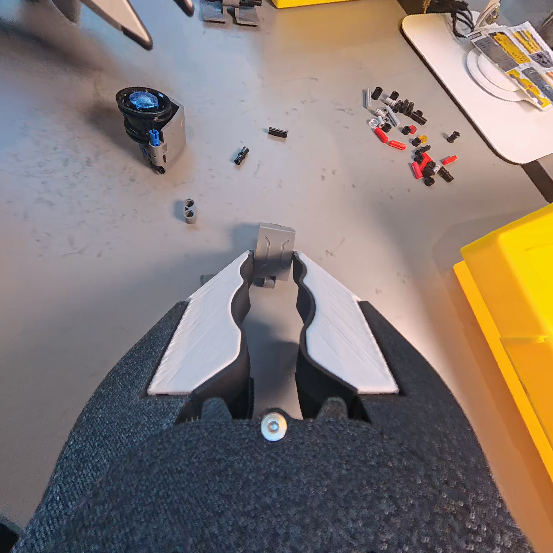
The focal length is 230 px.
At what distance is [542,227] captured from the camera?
0.473ft

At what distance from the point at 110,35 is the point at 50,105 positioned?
8.9 cm

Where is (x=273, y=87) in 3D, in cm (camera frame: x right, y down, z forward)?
(-0.3, -17.4, 21.4)

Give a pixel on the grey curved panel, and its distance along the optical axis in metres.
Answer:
(275, 251), 0.149 metres

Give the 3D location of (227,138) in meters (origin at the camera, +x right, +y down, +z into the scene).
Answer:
(-0.040, -0.112, 0.189)

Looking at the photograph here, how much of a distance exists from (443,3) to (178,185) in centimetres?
41.9

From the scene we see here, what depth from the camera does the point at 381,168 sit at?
0.209 m

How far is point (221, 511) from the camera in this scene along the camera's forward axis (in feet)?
0.132

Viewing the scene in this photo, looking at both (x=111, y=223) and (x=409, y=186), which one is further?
(x=409, y=186)

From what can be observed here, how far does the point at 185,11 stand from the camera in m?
0.152

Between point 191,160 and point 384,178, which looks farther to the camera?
point 384,178

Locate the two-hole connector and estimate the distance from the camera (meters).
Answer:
(189, 210), 0.157 meters

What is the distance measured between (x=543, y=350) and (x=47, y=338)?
0.898ft

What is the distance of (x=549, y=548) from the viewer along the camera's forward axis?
141 millimetres

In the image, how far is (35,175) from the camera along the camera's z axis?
153 mm

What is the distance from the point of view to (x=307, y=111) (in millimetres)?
214

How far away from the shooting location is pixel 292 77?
22.3 centimetres

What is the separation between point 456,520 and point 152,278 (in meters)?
0.159

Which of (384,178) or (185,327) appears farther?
(384,178)
